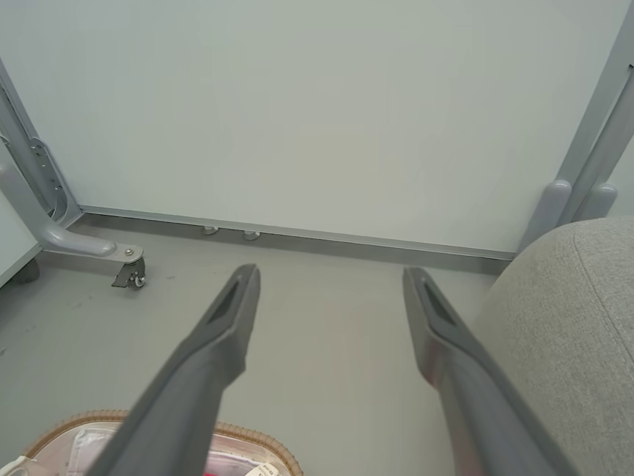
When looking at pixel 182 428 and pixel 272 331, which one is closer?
pixel 182 428

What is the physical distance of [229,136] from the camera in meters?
0.622

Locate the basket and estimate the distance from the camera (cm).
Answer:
(281, 453), 34.0 cm

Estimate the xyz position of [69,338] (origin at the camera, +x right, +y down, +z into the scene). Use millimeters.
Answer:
(-441, 179, 625)

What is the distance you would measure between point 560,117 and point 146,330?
744 mm

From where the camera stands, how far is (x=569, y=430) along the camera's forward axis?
232mm

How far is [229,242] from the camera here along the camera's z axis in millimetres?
817

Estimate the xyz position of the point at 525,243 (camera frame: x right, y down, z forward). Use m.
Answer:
(0.373, 0.009, 0.636)

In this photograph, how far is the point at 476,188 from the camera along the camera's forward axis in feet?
1.958

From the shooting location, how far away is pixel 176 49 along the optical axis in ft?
1.786

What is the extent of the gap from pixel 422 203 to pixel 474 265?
22.1 centimetres

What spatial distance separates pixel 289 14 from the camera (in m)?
0.489

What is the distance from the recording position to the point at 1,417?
0.514 metres

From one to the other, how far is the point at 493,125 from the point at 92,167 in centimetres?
74.3

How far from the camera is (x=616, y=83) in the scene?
1.533 ft

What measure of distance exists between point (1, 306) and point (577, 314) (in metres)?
0.920

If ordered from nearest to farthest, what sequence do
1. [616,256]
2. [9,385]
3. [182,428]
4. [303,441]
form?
[182,428] → [616,256] → [303,441] → [9,385]
